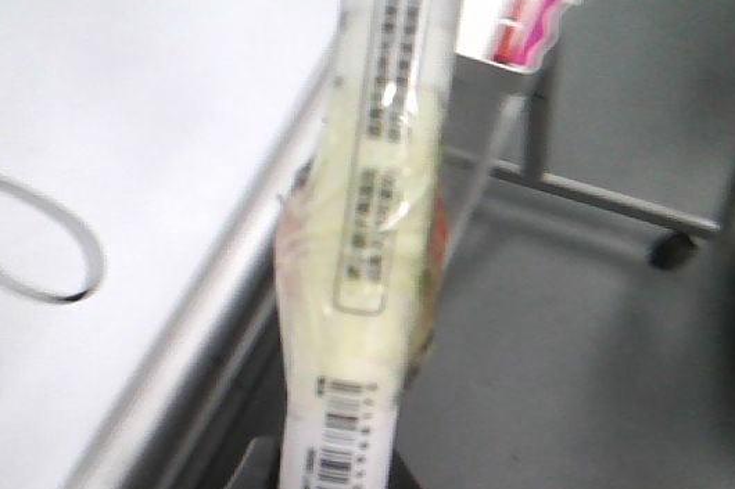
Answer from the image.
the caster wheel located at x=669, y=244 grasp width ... 5.5 centimetres.
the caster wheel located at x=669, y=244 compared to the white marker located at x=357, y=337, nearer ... The white marker.
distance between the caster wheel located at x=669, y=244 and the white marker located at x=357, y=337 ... 121.1 centimetres.
